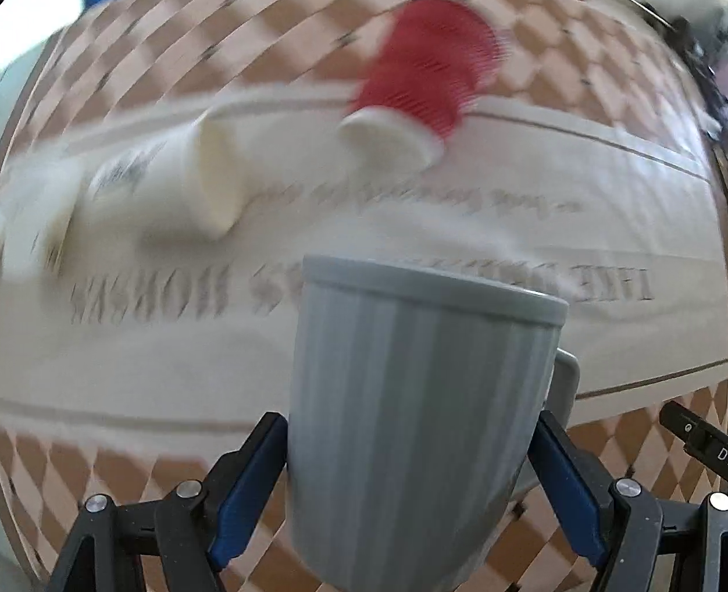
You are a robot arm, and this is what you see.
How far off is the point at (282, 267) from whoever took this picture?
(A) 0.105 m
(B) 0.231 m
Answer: (B) 0.231 m
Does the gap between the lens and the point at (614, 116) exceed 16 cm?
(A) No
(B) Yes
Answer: (B) Yes
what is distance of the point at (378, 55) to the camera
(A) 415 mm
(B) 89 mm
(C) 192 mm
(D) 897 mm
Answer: (C) 192 mm
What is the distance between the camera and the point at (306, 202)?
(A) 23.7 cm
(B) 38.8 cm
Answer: (A) 23.7 cm
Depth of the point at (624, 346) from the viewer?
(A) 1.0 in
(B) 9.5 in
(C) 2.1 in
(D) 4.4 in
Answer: (B) 9.5 in
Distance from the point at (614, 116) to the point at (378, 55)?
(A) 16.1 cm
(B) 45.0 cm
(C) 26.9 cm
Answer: (C) 26.9 cm
